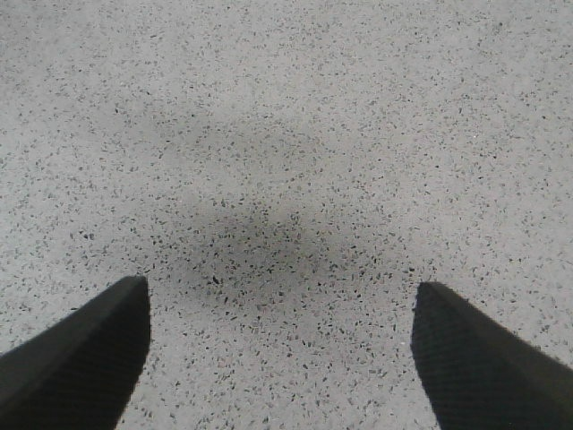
- camera range to the point at (32, 130): 30.4 cm.
- depth at the point at (219, 25): 34.2 cm.
- depth to the point at (89, 34): 33.7 cm.
- more distant: the point at (164, 268) or the point at (337, 65): The point at (337, 65).
- camera depth of the point at (246, 98): 31.7 cm.
- line length the point at (219, 25) to the point at (246, 98): 7.1 cm.
- distance from camera to the point at (511, 101): 31.9 cm.
